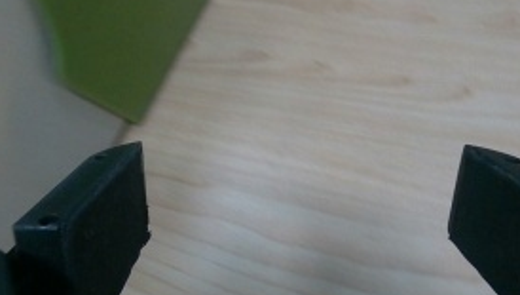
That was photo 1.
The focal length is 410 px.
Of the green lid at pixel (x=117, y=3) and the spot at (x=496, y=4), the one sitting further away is the spot at (x=496, y=4).
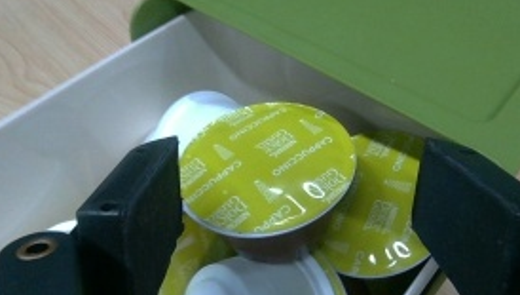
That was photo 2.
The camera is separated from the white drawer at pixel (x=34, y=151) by fifteen centimetres.
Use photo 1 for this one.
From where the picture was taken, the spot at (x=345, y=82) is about twenty-four centimetres away.
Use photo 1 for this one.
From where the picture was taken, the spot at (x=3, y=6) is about thirteen centimetres away.
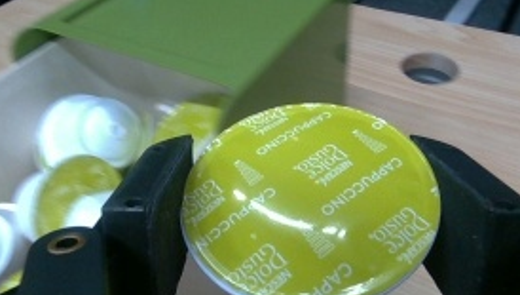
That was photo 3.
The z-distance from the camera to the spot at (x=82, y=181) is nineteen centimetres.
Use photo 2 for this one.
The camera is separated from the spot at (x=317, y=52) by thirteen centimetres.
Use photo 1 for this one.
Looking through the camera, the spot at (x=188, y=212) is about twenty centimetres away.
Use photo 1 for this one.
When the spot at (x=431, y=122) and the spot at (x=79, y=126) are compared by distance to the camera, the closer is the spot at (x=79, y=126).
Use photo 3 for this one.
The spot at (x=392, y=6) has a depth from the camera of one hundred sixty-three centimetres.
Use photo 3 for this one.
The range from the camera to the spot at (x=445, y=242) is eight centimetres.
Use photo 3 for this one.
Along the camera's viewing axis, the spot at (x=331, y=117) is nine centimetres out.
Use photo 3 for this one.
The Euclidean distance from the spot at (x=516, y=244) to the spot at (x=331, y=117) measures four centimetres.
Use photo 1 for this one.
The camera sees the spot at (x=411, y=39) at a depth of twenty-six centimetres.
